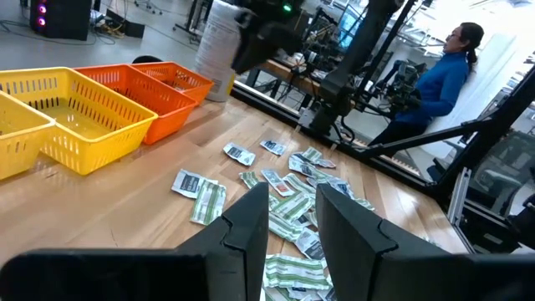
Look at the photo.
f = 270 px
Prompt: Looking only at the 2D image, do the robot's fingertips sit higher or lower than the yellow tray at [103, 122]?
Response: lower

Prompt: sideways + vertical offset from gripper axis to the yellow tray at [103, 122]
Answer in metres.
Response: 0.245 metres left, 0.033 metres down

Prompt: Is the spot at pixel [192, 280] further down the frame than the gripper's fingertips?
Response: yes

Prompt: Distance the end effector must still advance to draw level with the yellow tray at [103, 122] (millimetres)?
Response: about 274 millimetres

